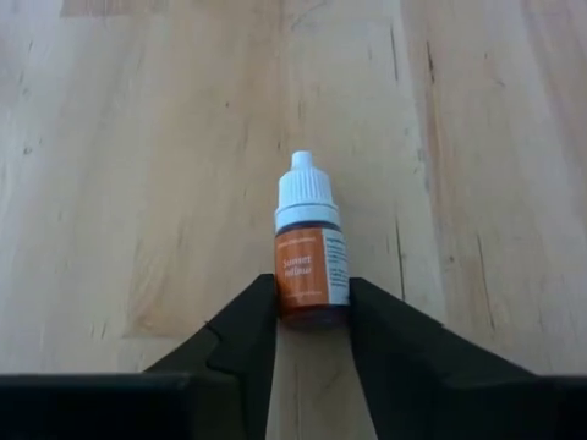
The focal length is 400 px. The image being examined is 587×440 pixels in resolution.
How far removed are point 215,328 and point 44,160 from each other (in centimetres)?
9.7

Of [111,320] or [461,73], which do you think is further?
[461,73]

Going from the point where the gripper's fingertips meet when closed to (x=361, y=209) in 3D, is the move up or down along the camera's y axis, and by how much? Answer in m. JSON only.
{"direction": "up", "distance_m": 0.023}

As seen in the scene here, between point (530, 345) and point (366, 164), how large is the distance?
6.8 cm

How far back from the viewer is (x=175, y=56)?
0.144m

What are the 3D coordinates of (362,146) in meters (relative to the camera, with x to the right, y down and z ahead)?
(0.022, -0.024, 0.130)

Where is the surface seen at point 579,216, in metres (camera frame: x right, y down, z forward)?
(0.085, -0.001, 0.121)

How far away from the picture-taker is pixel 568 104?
0.136 meters

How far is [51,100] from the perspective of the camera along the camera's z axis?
0.449ft

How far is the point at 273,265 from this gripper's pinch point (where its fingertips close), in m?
0.014

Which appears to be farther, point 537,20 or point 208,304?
point 537,20

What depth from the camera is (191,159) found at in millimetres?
128

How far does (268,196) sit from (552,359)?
0.294ft

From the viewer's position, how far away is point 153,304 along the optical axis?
0.364ft

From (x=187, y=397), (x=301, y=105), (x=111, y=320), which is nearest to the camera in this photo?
(x=187, y=397)

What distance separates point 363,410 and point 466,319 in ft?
0.123

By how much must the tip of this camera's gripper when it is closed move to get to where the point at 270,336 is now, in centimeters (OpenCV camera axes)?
(-1.0, 0.6, -2.3)

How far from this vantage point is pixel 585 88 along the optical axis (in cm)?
13.8

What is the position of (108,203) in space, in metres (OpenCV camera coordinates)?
(-0.059, -0.005, 0.123)

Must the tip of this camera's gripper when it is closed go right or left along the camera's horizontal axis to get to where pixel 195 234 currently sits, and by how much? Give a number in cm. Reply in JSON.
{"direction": "left", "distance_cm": 3.5}

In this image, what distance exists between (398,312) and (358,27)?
0.112m

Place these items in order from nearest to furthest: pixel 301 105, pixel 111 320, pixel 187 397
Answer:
pixel 187 397 → pixel 111 320 → pixel 301 105

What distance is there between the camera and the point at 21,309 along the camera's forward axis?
0.110 meters

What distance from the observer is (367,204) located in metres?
0.122

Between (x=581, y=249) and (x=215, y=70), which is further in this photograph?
(x=215, y=70)

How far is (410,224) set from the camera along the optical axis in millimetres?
120

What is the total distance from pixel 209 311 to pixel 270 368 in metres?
0.029
